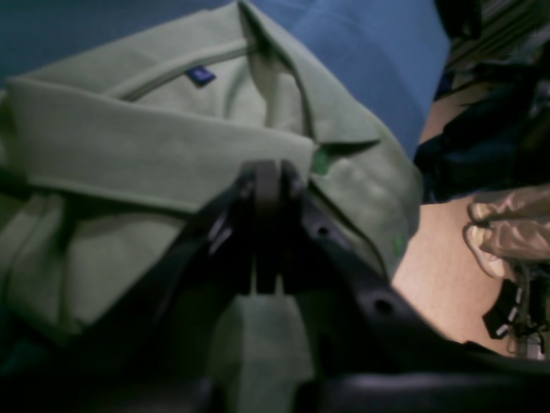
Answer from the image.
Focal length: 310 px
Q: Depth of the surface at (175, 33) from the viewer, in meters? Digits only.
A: 0.179
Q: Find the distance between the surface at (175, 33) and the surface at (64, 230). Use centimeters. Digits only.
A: 12.6
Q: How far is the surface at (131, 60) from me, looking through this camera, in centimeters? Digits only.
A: 15.6
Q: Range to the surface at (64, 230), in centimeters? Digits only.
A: 12.3
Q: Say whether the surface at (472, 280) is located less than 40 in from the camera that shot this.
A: no
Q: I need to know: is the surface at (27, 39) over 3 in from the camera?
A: yes
